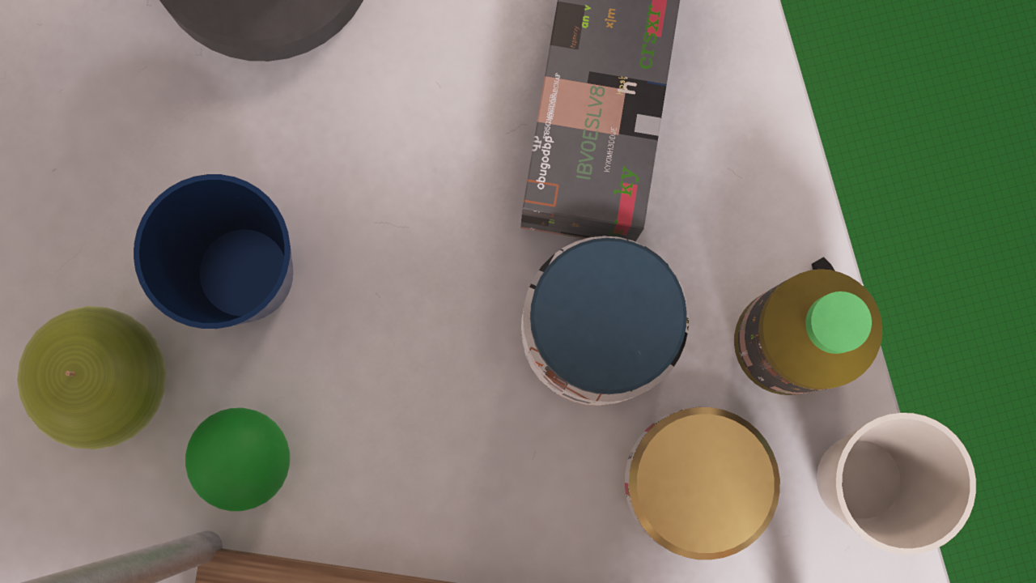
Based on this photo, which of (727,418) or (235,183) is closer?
(235,183)

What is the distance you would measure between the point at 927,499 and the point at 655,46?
0.291 metres

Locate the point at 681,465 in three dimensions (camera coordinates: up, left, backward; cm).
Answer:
(-9.7, -9.1, -79.1)

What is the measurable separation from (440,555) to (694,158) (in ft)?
0.910

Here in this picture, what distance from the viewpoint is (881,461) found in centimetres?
82.4

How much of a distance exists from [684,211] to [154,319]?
31.8cm

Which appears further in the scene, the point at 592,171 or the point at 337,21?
the point at 337,21

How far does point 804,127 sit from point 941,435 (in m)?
0.210

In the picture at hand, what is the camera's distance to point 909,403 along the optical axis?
144.1 cm

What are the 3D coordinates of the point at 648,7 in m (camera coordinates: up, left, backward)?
(0.157, -0.072, -0.784)

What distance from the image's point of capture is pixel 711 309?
0.836 meters

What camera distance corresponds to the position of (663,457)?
0.792 m

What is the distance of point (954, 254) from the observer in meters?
1.458

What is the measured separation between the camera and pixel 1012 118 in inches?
58.06

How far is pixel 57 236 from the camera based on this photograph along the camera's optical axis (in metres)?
0.836

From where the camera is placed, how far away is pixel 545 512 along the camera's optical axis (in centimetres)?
82.2
